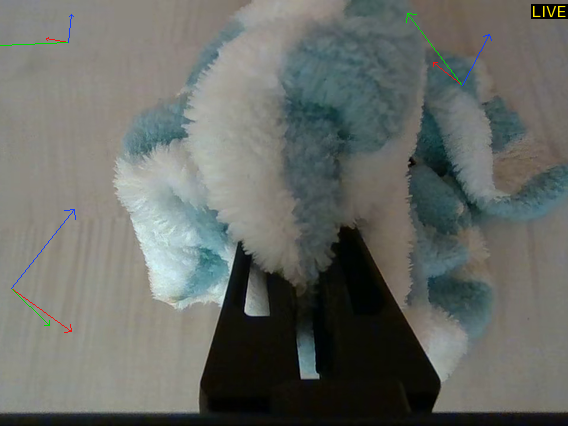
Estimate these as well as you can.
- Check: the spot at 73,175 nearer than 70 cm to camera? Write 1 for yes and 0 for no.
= 1
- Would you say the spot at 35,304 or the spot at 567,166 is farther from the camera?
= spot at 35,304
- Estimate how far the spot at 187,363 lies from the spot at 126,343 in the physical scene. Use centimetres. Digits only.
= 4.9
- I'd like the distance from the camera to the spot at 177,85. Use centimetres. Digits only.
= 29.8
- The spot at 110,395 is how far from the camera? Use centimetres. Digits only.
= 25.9
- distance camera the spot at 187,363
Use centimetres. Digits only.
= 25.3
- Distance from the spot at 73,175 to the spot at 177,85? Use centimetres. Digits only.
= 11.3
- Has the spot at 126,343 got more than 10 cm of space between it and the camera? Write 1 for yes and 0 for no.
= 1
